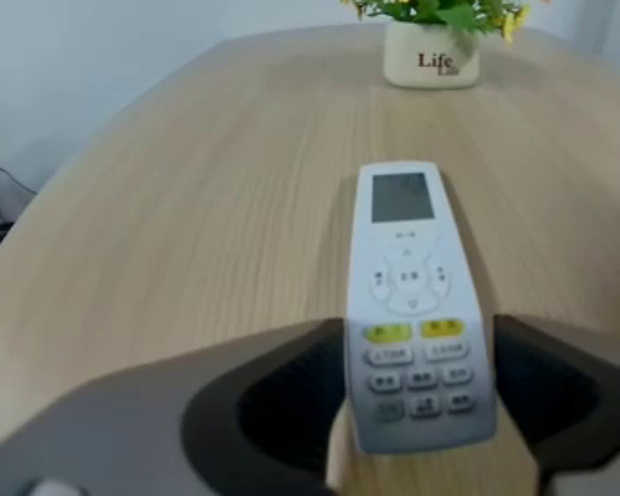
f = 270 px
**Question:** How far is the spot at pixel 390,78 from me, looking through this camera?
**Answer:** The depth of the spot at pixel 390,78 is 0.274 m.

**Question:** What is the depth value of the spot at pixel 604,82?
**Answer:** Looking through the camera, the spot at pixel 604,82 is about 0.204 m away.

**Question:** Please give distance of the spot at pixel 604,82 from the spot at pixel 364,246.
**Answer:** Straight-line distance, the spot at pixel 604,82 to the spot at pixel 364,246: 0.500 m.

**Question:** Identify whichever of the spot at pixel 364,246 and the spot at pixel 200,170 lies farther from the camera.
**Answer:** Checking the spot at pixel 364,246 against the spot at pixel 200,170, the farther from the camera turns out to be the spot at pixel 200,170.

